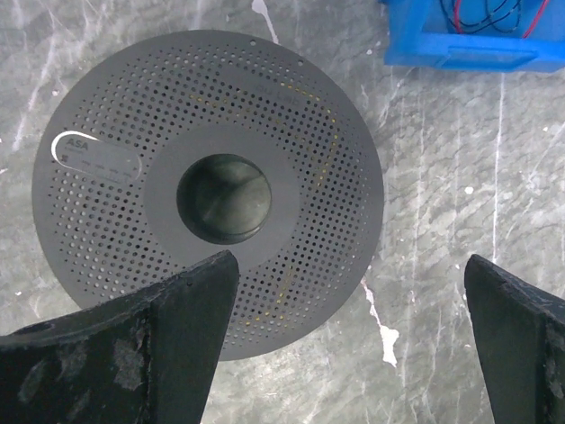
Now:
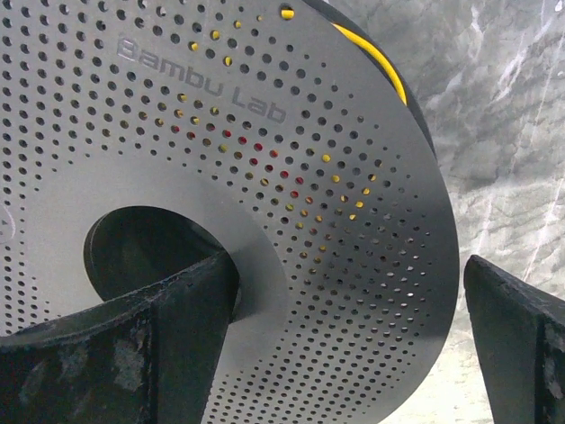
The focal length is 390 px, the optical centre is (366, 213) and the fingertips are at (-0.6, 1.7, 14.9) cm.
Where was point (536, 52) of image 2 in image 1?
[393, 104]
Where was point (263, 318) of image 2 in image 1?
[284, 217]
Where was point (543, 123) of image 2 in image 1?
[404, 138]
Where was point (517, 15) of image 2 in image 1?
[382, 88]
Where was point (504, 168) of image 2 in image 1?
[390, 163]
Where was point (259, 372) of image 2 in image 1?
[281, 258]
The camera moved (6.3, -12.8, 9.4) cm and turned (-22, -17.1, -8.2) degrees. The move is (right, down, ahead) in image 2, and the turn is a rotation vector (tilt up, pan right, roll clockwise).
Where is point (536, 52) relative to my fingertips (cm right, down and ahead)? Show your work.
In image 1: (393, 104)
Lens distortion: small
Without the rotation = (393, 104) rotated by (22, 17.1, 8.2) degrees = (572, -91)
Shift in y = -91 - 52 = -143 px
Pixels from centre = -91 - 213 = -304 px
Depth = (focal length × move down - pixels from centre × move ahead) / shift = (390 × (-12.8) - (-304) × 9.4) / (-143) = (-4992 - (-2857.6)) / (-143) = -2134.4 / (-143) = 14.9 cm
Right of the camera = (x - centre x) × depth / focal length = (536 - 366) × 14.9 / 390 = 6.5 cm
Down from the camera = (y - centre y) × depth / focal length = (52 - 213) × 14.9 / 390 = -6.2 cm
From the fingertips = (right, down, depth) - fingertips = (6.5, -6.2, 14.9) - (-0.6, 1.7, 14.9) = (7.1, -7.9, 0.0) cm
Between the fingers? no
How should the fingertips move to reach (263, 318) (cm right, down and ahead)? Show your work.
In image 1: (284, 217)
Lens distortion: small
Without the rotation = (284, 217) rotated by (22, 17.1, 8.2) degrees = (413, 57)
Shift in y = 57 - 318 = -261 px
Pixels from centre = 57 - 213 = -156 px
Depth = (focal length × move down - pixels from centre × move ahead) / shift = (390 × (-12.8) - (-156) × 9.4) / (-261) = (-4992 - (-1466.4)) / (-261) = -3525.6 / (-261) = 13.5 cm
Right of the camera = (x - centre x) × depth / focal length = (263 - 366) × 13.5 / 390 = -3.6 cm
Down from the camera = (y - centre y) × depth / focal length = (318 - 213) × 13.5 / 390 = 3.6 cm
From the fingertips = (right, down, depth) - fingertips = (-3.6, 3.6, 13.5) - (-0.6, 1.7, 14.9) = (-3.0, 1.9, -1.4) cm
Between the fingers? maybe
